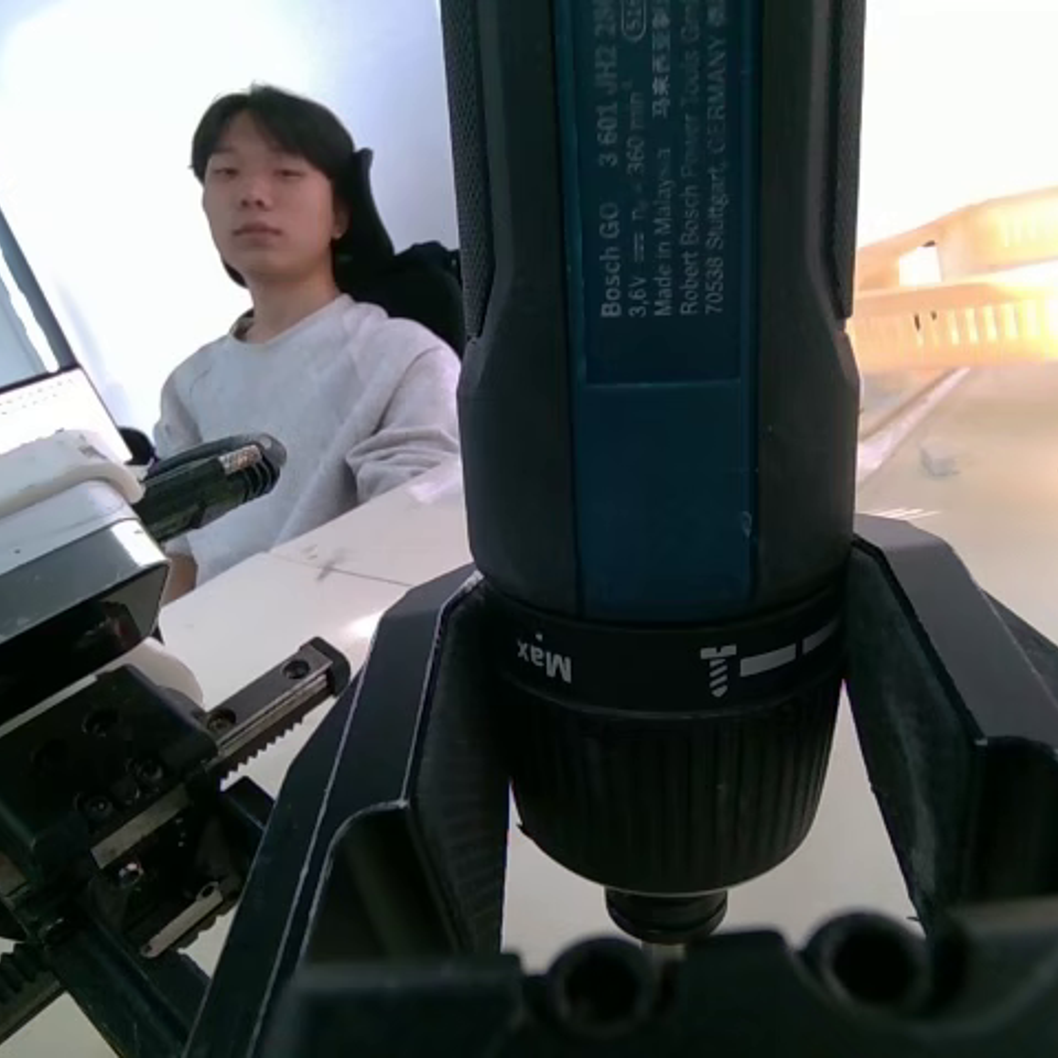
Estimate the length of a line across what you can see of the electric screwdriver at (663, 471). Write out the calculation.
Physical size ≈ 3.4 cm
Endpoints: (466, 471), (854, 471)
Apparent size = 854 - 466 = 388 px
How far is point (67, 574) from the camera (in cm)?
12.4
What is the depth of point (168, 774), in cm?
15.7
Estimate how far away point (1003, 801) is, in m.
0.061
